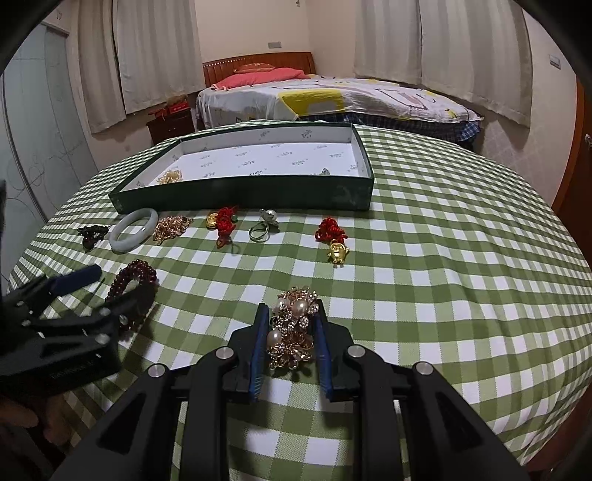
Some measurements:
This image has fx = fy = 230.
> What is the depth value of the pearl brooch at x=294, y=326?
Roughly 10.3 cm
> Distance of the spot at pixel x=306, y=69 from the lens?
Roughly 214.2 cm
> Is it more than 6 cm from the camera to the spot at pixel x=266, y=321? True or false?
True
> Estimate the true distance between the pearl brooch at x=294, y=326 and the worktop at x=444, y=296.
Roughly 10.7 cm
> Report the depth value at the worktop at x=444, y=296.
Roughly 12.7 cm
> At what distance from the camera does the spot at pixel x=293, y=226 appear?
Roughly 19.2 cm
